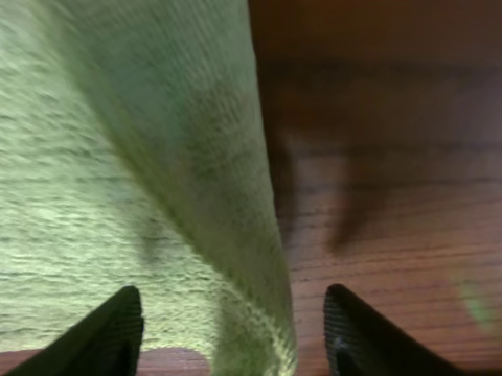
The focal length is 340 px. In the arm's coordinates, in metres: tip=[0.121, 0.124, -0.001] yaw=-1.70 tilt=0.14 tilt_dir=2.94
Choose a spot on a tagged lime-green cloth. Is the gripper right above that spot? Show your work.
Tagged lime-green cloth: at (84, 188)
Where the gripper would land: (228, 295)
Gap right in the picture ≈ -0.035 m
Gap up in the picture ≈ 0.036 m
Picture right, in the arm's axes = (cos(yaw), sin(yaw)) = (cos(-1.70), sin(-1.70)) = (-0.129, -0.992)
Picture up, in the arm's axes = (-sin(yaw), cos(yaw)) = (0.992, -0.129)
Move = gap right × picture right + gap up × picture up = -0.035 × (-0.129, -0.992) + 0.036 × (0.992, -0.129) = (0.040, 0.030) m
New position = tip + move = (0.121, 0.124) + (0.040, 0.030) = (0.161, 0.154) m
Distance to move = √(0.040² + 0.030²) = 0.050 m
Lined up (within 0.02 m)? 0.050 ≥ 0.02, so no
